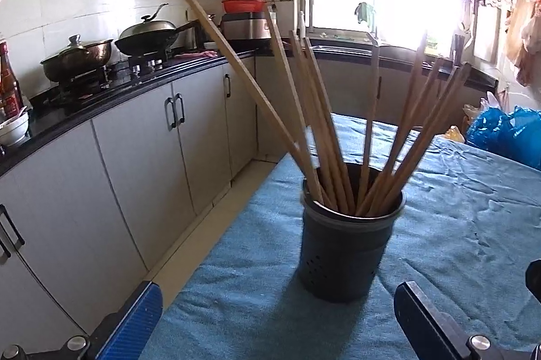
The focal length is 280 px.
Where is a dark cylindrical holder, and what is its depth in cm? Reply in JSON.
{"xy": [346, 249], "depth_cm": 19.3}
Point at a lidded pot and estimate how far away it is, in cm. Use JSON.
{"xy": [75, 59], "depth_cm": 64.7}
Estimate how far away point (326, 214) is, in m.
0.184
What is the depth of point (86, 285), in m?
0.733
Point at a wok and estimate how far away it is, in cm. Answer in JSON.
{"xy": [147, 34], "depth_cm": 92.2}
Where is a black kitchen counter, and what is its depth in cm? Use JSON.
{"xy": [111, 92], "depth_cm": 72.4}
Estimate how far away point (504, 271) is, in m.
0.250
